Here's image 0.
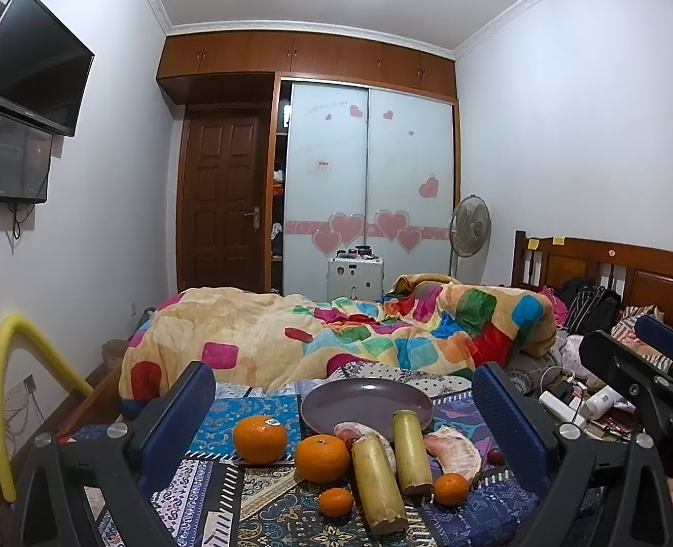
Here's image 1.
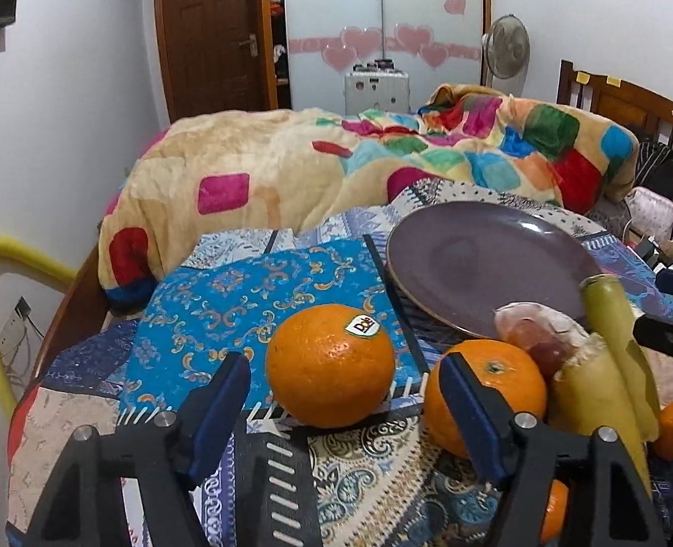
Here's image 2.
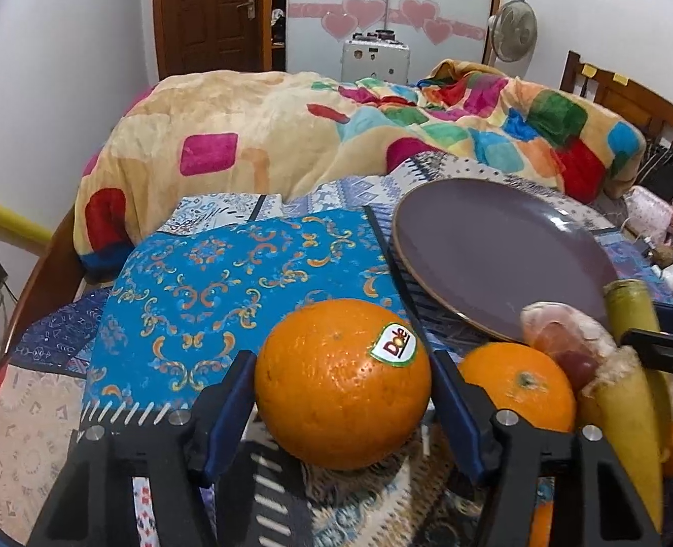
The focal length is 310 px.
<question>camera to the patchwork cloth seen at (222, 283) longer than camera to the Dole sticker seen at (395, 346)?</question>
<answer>Yes.</answer>
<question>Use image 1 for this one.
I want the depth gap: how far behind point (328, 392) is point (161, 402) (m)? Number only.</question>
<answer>0.04</answer>
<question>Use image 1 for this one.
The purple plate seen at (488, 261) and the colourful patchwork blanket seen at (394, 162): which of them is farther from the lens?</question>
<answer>colourful patchwork blanket</answer>
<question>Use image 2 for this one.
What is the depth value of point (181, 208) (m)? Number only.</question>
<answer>0.35</answer>
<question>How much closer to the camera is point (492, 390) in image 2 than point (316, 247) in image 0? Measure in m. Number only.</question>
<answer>2.22</answer>
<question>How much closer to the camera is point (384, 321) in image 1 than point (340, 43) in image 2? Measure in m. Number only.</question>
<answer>1.33</answer>
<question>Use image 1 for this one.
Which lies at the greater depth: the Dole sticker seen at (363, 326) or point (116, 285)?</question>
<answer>point (116, 285)</answer>
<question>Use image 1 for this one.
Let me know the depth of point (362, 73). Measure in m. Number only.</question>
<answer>1.44</answer>
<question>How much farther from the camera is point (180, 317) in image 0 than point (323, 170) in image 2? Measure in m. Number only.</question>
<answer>0.40</answer>
